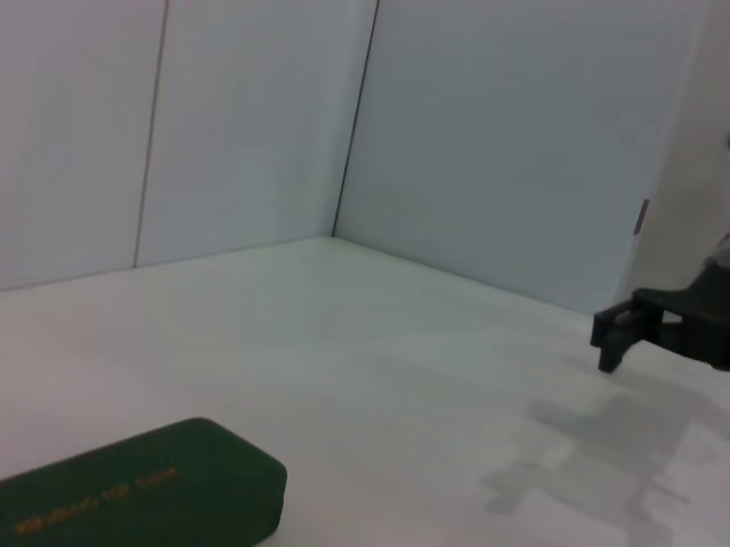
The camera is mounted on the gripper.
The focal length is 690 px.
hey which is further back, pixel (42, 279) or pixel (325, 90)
Pixel (325, 90).
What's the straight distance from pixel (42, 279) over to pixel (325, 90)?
0.435 metres.
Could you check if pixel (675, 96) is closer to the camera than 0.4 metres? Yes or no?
No.
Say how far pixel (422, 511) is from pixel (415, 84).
0.651 metres.
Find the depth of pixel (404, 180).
0.925 metres.
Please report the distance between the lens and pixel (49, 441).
0.360 metres.
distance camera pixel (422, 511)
0.368 metres.
